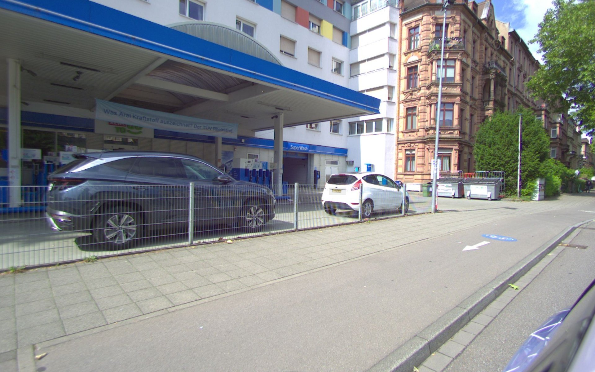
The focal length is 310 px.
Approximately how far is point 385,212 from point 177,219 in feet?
25.1

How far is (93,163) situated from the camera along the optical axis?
4.97 metres

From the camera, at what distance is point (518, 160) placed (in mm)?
21356

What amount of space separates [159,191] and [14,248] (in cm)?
238

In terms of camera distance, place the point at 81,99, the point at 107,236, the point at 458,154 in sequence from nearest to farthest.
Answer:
the point at 107,236, the point at 81,99, the point at 458,154

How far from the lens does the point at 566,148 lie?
227ft

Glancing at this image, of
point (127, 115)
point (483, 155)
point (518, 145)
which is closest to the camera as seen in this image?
point (127, 115)

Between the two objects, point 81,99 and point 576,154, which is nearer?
point 81,99

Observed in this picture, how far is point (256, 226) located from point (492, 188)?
19.4 metres

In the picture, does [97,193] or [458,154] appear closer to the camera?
[97,193]

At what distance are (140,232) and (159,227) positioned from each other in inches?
12.8

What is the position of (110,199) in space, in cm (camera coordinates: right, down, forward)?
(-291, 26, 488)

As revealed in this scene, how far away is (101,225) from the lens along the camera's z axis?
180 inches

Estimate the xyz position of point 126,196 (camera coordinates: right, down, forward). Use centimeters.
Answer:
(-277, 22, 510)

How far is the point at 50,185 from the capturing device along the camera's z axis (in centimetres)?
402

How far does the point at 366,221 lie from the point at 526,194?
61.6 feet

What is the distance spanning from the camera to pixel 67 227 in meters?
4.63

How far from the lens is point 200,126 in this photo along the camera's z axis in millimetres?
12863

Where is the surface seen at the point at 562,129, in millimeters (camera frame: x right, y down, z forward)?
(52193, -9867, 59588)

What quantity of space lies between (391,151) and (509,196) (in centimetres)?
984

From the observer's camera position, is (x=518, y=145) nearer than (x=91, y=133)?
No

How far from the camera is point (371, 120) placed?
29.2 m

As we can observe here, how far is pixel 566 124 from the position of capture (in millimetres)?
70338
